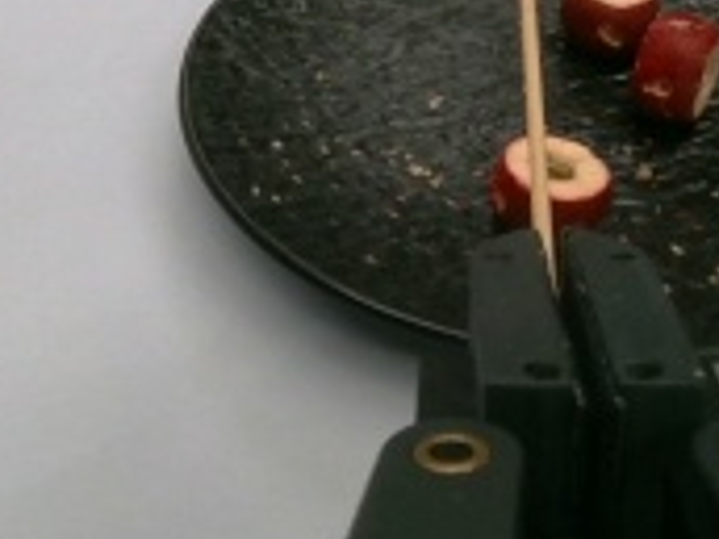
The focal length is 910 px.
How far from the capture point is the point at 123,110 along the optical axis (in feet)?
0.90

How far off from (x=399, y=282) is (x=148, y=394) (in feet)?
0.20

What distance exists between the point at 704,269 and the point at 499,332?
0.473ft

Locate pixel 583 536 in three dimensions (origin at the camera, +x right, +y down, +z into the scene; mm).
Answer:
(21, 25, 85)

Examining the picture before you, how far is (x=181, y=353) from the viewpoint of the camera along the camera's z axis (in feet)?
0.70

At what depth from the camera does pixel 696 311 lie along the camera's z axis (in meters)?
0.20

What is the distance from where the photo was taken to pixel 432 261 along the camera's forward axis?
21.4 centimetres

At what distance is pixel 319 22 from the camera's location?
28.0 centimetres

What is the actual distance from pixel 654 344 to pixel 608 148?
7.12 inches

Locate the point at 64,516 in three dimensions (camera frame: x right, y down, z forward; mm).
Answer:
(-57, 49, 187)

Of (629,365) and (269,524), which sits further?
(269,524)

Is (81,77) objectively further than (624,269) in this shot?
Yes

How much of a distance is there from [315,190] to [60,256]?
6.5 cm

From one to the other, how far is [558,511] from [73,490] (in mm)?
136

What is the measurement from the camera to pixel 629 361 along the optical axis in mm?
79

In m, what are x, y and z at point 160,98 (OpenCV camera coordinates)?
(-0.058, -0.051, 0.279)

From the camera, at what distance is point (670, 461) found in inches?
2.95

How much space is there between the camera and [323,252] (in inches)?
8.12

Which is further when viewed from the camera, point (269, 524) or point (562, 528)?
point (269, 524)

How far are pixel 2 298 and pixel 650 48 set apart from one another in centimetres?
18.0

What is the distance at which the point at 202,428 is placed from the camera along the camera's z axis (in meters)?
0.20

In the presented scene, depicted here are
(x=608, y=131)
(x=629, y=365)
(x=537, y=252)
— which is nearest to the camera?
(x=629, y=365)

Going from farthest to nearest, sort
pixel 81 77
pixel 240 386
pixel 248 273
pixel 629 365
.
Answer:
pixel 81 77 > pixel 248 273 > pixel 240 386 > pixel 629 365
